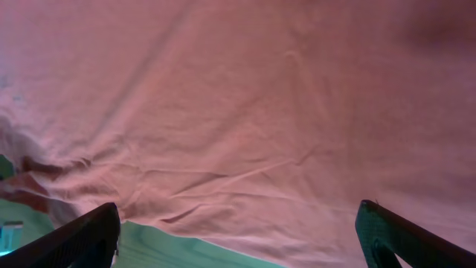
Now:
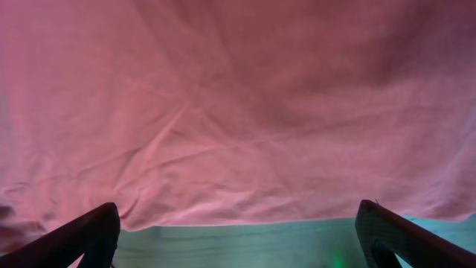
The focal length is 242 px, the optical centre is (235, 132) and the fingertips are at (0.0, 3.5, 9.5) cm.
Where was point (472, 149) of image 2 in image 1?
out of view
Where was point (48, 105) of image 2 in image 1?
[160, 114]
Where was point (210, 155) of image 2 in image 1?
[285, 203]
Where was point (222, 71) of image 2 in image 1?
[335, 150]
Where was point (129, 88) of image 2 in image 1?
[245, 130]
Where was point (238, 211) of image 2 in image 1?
[284, 253]
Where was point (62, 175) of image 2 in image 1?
[130, 166]
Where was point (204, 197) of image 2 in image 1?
[258, 232]
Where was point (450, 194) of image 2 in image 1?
out of view
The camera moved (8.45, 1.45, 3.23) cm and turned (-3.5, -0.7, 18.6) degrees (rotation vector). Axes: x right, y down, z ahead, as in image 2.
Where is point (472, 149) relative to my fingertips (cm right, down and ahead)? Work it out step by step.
Same point in image 1: out of view, so can't triangulate
Estimated depth ≈ 13.7 cm
Right of the camera ≈ 13.6 cm
Down from the camera ≈ 0.9 cm
From the fingertips = (right, down, depth) − fingertips = (13.6, 0.9, 13.7) − (0.0, 3.5, 9.5) = (13.6, -2.6, 4.2) cm
Would the fingertips close on that exact spot? no
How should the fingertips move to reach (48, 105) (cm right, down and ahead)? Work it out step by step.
Same point in image 1: (160, 114)
Lens distortion: small
With the camera's turn undone = (160, 114) rotated by (3.5, 0.7, -18.6) degrees = (159, 124)
Shift in x = 159 − 48 = 111 px
Pixels from centre = 159 − 235 = -76 px
Depth = (focal length × move right − pixels from centre × move ahead) / shift = (242 × 8.45 − (-76) × 3.23) / 111 = (2044.9 − (-245.48)) / 111 = 2290.38 / 111 = 20.6 cm
Right of the camera ≈ -16.2 cm
Down from the camera ≈ -2.4 cm
From the fingertips = (right, down, depth) − fingertips = (-16.2, -2.4, 20.6) − (0.0, 3.5, 9.5) = (-16.2, -5.9, 11.1) cm
Would the fingertips close on that exact spot? no
